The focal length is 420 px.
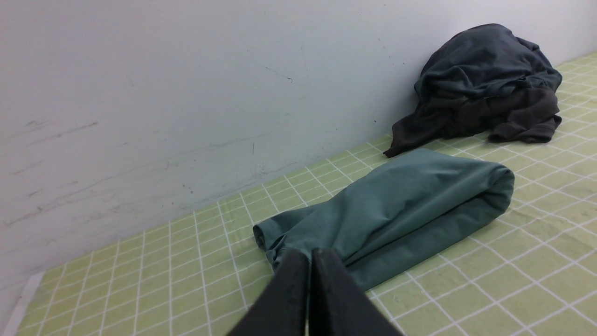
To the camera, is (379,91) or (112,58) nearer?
(112,58)

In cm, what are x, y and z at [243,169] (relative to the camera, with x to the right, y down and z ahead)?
(-11.3, -0.8, 83.3)

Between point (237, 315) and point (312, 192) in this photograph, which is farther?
point (312, 192)

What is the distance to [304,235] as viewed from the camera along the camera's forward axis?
551mm

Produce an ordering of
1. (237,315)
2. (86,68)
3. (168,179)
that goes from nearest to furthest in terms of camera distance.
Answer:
1. (237,315)
2. (86,68)
3. (168,179)

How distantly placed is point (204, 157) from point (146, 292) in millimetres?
268

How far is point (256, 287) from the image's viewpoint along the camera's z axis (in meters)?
0.570

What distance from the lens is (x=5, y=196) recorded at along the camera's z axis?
0.701 m

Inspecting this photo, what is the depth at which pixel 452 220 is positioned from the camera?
53.4cm

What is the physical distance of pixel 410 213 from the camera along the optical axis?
53.9 centimetres

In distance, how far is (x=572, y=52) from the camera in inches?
39.63

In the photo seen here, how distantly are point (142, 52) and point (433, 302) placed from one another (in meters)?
0.560

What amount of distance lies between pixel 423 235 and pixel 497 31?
464 mm

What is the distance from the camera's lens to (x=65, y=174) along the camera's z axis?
28.44 inches

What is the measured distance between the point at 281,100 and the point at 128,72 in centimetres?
26.7

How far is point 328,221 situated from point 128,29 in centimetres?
42.6

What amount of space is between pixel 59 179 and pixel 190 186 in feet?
0.720

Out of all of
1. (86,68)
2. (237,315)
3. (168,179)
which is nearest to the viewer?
(237,315)

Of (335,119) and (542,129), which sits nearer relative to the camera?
(542,129)

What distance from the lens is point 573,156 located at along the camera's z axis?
0.635 metres

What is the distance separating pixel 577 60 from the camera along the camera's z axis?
39.31 inches

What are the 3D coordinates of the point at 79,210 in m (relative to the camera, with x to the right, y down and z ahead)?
(-0.398, 0.066, 0.761)

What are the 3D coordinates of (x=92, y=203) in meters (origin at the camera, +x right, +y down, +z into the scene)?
(-0.375, 0.054, 0.764)
